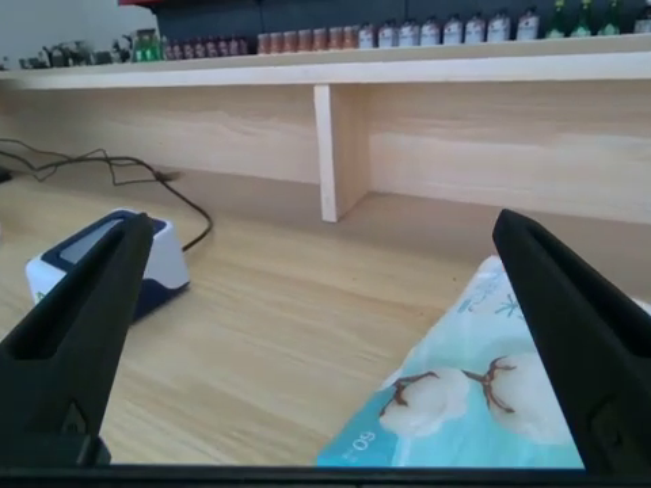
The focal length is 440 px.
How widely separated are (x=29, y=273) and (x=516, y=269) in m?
0.402

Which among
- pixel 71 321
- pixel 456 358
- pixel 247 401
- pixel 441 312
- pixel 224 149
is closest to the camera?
pixel 71 321

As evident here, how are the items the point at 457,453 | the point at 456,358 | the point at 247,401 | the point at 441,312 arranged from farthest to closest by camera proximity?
the point at 441,312 → the point at 247,401 → the point at 456,358 → the point at 457,453

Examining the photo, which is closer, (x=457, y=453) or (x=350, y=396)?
(x=457, y=453)

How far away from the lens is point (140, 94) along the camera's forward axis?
2.342 feet

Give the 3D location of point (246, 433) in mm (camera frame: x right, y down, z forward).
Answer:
(-50, 119, 277)

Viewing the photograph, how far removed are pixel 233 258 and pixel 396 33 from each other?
1783mm

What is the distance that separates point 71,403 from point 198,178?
65.7 cm

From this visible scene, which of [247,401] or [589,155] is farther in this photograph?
[589,155]

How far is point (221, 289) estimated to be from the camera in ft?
1.381

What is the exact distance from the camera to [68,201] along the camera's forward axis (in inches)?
26.13

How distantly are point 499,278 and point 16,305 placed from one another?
1.430 ft

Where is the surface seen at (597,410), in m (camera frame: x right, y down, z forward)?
(0.048, 0.030, 0.082)

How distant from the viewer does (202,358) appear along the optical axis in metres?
0.339

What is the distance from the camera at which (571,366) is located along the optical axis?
3.52 inches

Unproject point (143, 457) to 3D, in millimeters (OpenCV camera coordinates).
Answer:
(-111, 130, 264)

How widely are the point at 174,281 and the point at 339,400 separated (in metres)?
0.195

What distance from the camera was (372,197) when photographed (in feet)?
1.889

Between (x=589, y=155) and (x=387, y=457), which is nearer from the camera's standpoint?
(x=387, y=457)

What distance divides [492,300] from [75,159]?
857 mm

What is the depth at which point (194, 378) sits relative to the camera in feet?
1.051

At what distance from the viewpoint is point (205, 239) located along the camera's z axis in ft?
1.684

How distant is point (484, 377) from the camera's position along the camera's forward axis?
8.51 inches
